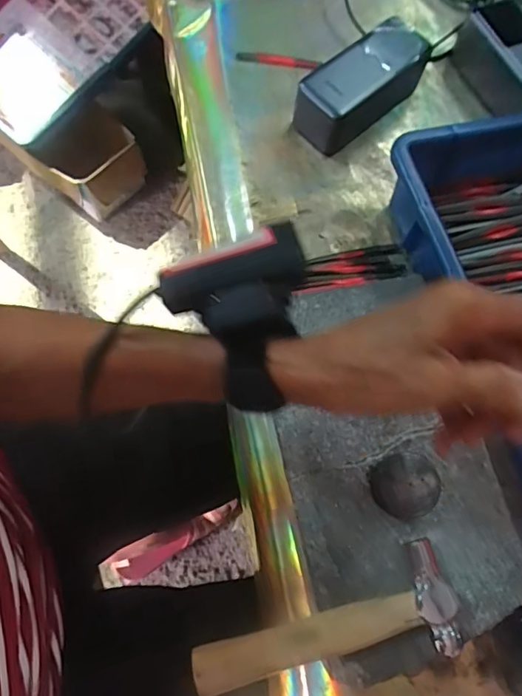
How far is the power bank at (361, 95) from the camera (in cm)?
45.8
